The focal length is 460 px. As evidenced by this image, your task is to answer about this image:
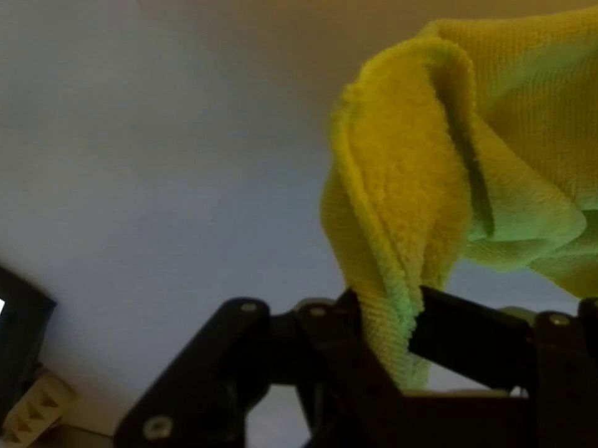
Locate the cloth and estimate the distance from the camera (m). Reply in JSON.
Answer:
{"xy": [403, 161], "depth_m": 0.145}

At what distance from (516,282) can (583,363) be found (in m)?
0.152

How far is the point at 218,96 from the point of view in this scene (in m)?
0.234

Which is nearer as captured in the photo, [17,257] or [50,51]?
[50,51]

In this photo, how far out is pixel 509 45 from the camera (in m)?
0.154

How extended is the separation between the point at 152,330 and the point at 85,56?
249 millimetres

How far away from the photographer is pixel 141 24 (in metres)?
0.226

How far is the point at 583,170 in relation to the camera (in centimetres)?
16.9

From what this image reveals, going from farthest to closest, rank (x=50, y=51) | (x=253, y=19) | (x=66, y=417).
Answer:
(x=66, y=417) → (x=50, y=51) → (x=253, y=19)

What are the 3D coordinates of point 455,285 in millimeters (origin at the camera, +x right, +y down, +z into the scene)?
(86, 34, 252)

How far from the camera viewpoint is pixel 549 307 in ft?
0.786

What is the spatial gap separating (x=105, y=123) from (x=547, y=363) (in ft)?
0.865

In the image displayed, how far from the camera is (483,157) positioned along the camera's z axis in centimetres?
15.7

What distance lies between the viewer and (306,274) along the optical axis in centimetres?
29.0

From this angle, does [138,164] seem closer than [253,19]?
No

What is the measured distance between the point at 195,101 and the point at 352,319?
0.163 metres

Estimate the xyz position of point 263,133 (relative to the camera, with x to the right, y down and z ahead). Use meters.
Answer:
(-0.018, -0.047, 0.237)

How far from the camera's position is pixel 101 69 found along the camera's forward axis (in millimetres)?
254
